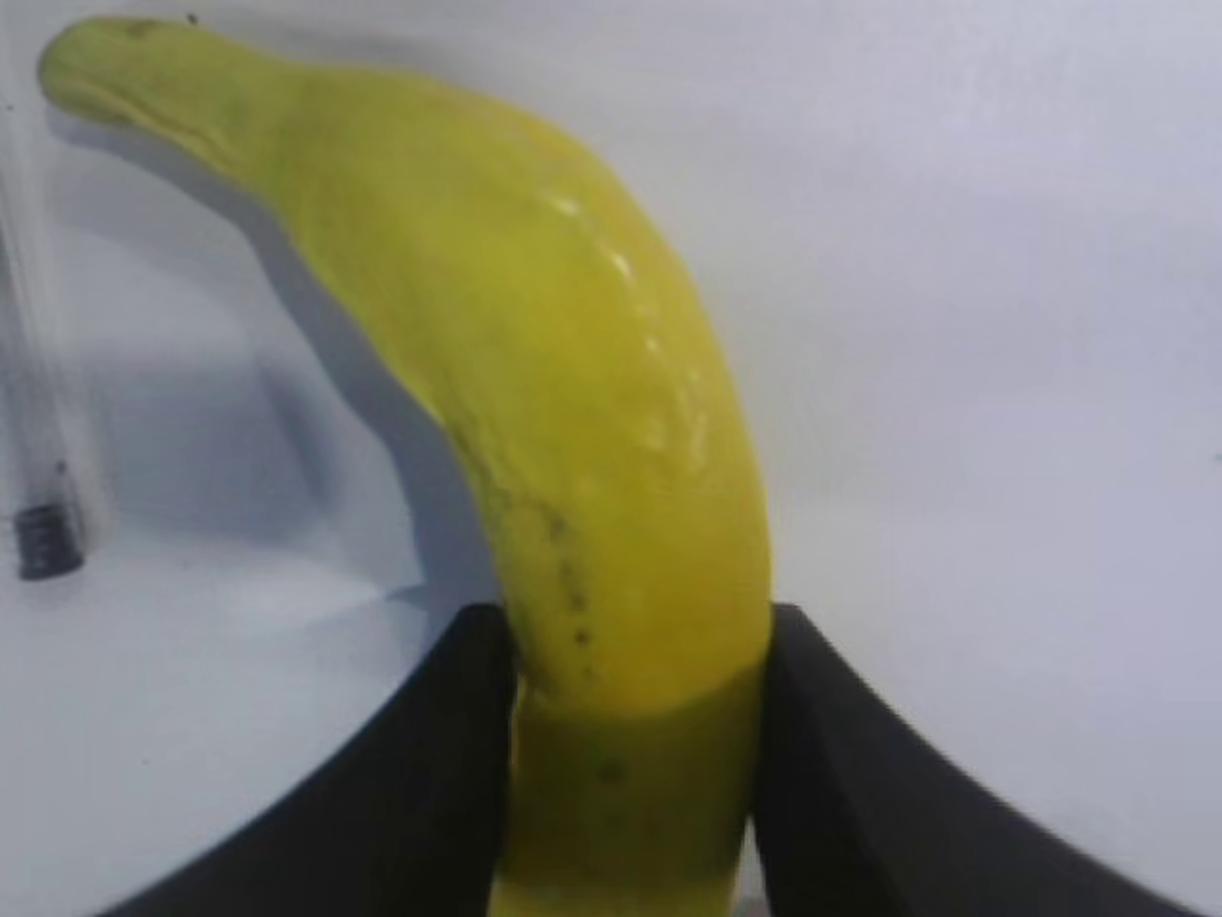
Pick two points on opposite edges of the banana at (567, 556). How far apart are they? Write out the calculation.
Real size ≈ 10.0 cm
Opposite edges: (301, 63), (736, 870)
Size in pixels = √((736 − 301)² + (870 − 63)²) = 917 px
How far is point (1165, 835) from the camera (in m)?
0.150
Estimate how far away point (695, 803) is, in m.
0.099
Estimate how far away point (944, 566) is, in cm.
13.9
